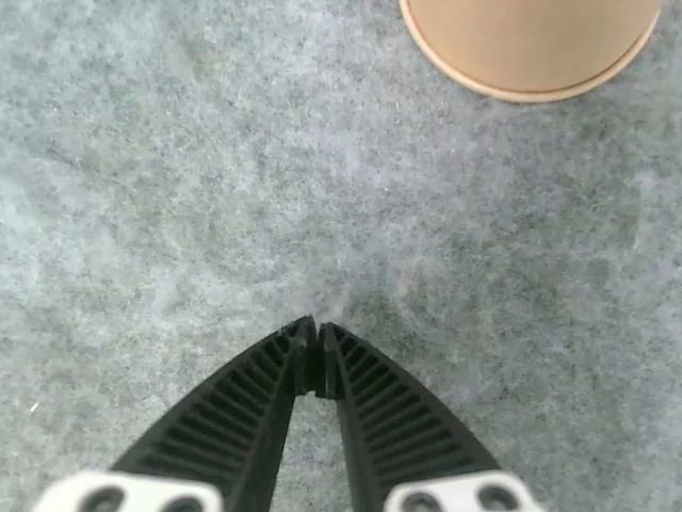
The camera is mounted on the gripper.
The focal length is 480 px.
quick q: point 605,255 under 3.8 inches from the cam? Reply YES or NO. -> NO
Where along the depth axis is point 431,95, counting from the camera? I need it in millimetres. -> ~142 millimetres
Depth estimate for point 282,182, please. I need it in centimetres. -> ~14.0 centimetres
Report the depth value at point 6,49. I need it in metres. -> ~0.144 metres
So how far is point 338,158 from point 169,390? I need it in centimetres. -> ~8.2 centimetres
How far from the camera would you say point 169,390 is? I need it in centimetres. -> ~13.5 centimetres
